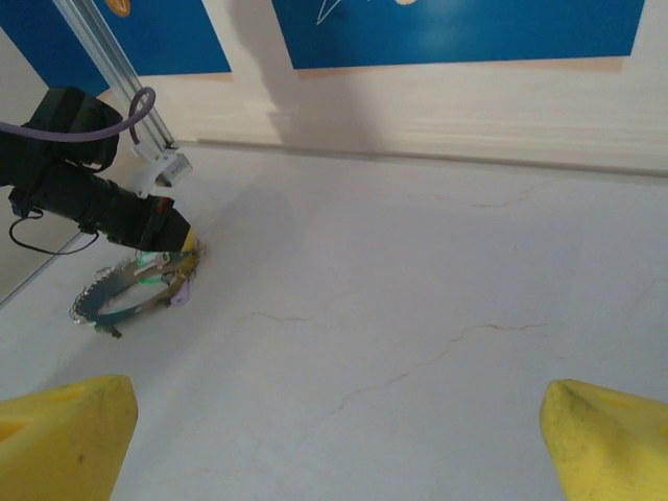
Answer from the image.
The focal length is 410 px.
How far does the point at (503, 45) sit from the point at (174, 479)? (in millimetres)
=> Just about 552 millimetres.
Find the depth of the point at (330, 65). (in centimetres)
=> Depth: 57.3 centimetres.
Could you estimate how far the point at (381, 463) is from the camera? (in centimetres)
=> It's roughly 32.9 centimetres from the lens.
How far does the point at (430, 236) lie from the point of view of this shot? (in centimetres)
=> Somewhere near 48.5 centimetres.
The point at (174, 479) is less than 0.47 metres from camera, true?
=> Yes.
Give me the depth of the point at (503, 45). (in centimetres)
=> Looks like 45.4 centimetres.
